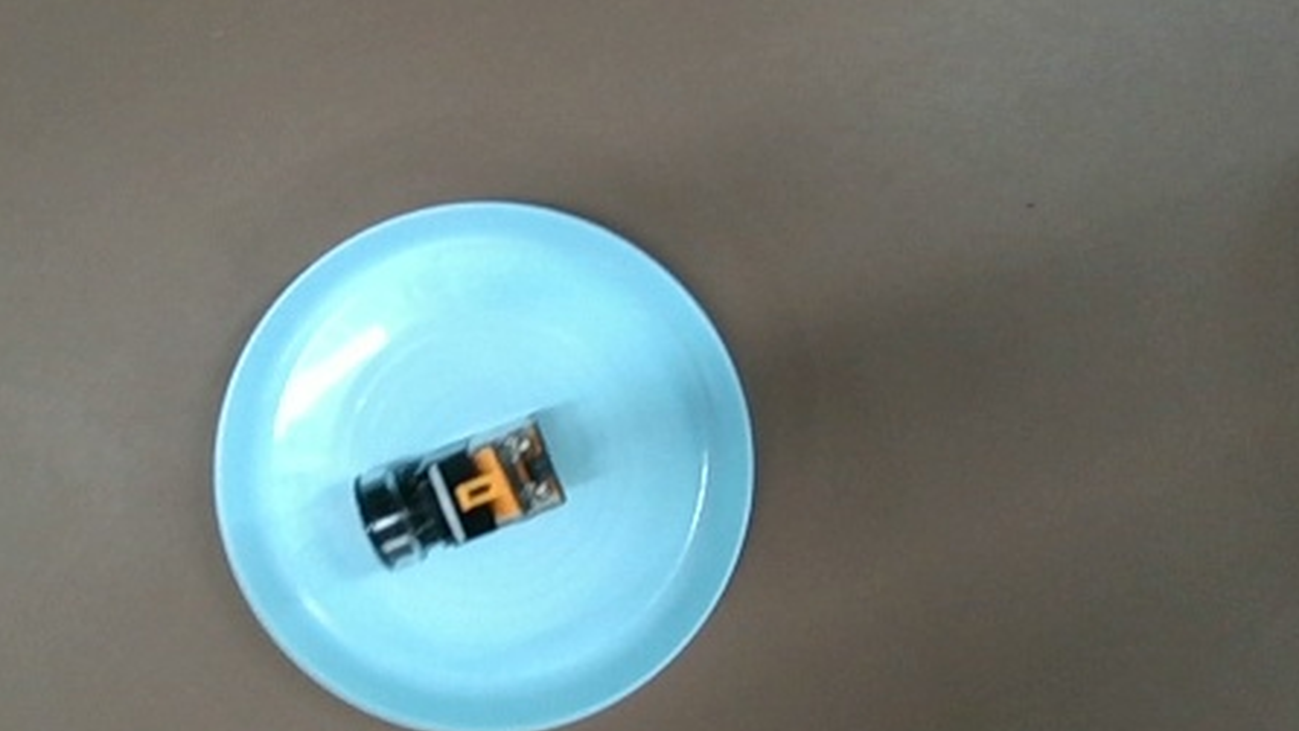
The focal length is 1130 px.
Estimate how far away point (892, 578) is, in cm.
42.2
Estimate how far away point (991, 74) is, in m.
0.404
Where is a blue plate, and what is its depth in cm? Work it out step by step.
Position in the image: (455, 324)
Edges: (216, 470), (752, 470)
Size in pixels = 752 - 216 = 536 px
Actual size ~ 18.7 cm
Depth = focal length * actual size / size in pixels = 1130 * 18.7 / 536 = 39.4 cm
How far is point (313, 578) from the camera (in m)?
0.401
